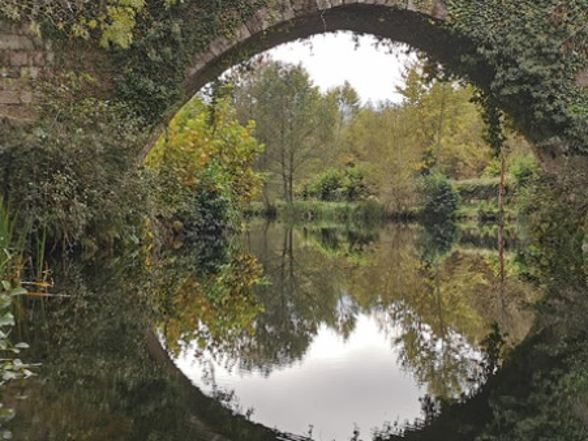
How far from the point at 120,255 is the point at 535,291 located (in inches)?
214

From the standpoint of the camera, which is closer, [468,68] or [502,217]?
[468,68]

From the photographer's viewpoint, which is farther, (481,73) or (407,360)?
(481,73)

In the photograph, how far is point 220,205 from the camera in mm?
19418

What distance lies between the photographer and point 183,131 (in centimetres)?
1939

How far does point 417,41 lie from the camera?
47.1 feet

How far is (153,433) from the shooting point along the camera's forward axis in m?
3.51

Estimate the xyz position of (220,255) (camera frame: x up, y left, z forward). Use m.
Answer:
(-0.57, 1.21, 14.60)

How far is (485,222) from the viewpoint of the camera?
92.1 ft

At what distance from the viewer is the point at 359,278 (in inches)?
420

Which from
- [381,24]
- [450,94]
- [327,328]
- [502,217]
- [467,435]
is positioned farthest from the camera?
[450,94]

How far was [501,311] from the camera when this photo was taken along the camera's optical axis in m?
7.37

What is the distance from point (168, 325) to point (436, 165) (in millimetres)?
25312

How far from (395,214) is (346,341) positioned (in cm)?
2605

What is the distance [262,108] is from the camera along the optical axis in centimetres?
3354

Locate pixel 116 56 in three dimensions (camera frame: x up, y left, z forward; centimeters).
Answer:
(227, 246, 1225)

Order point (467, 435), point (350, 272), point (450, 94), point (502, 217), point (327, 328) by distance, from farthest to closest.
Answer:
point (450, 94) > point (502, 217) > point (350, 272) > point (327, 328) > point (467, 435)

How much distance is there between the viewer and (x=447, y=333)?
6.30 meters

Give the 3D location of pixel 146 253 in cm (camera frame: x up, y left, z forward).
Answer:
(-50, 221, 1318)

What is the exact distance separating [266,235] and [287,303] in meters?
15.5

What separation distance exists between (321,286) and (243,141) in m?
13.1

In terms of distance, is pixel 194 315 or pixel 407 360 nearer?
pixel 407 360

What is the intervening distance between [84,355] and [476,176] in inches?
1237
